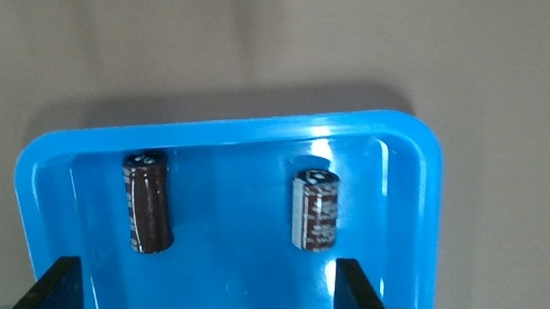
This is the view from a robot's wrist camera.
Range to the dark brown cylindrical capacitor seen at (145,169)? In camera coordinates, the dark brown cylindrical capacitor seen at (145,169) has a depth of 10.1 inches.
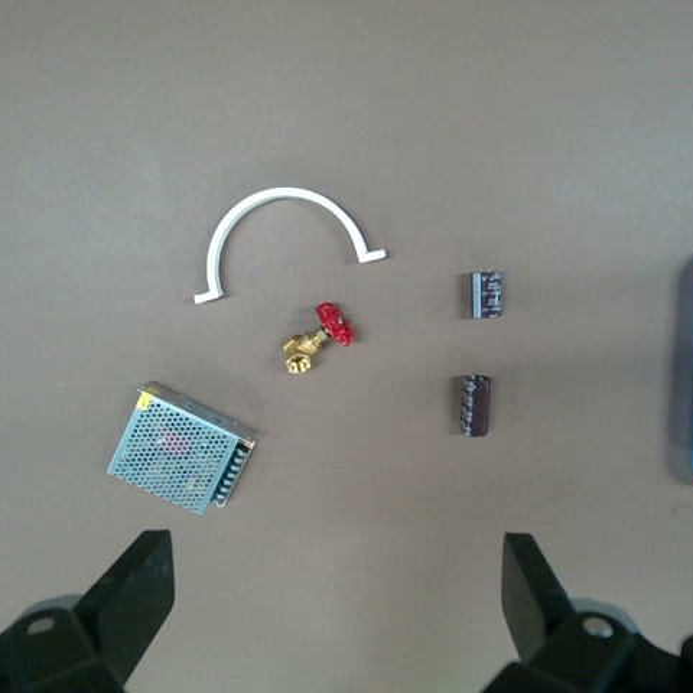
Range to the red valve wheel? In camera coordinates, the red valve wheel has a depth of 22.0 inches.
